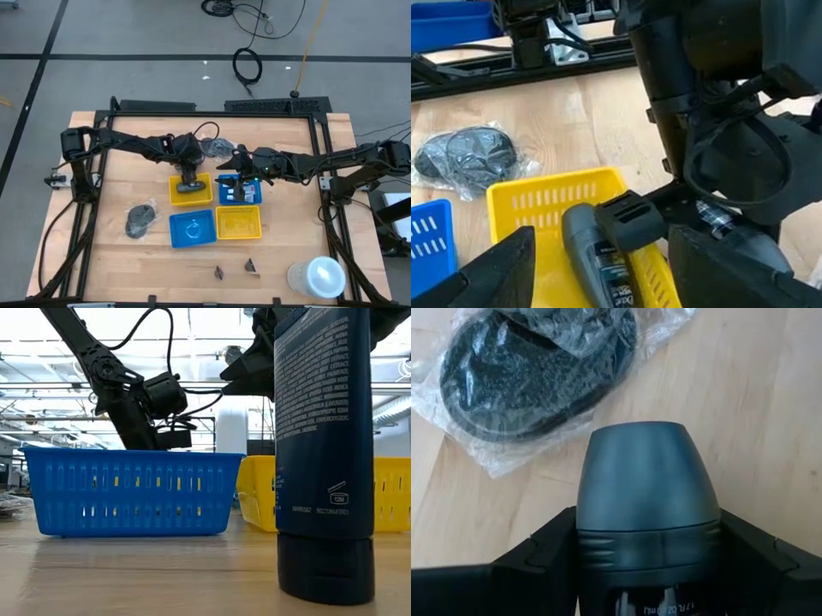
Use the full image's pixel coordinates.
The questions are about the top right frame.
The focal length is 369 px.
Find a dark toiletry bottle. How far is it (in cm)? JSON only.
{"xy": [603, 268], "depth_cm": 27.2}
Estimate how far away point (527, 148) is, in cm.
44.2
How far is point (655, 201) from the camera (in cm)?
26.1
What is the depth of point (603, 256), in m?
0.276
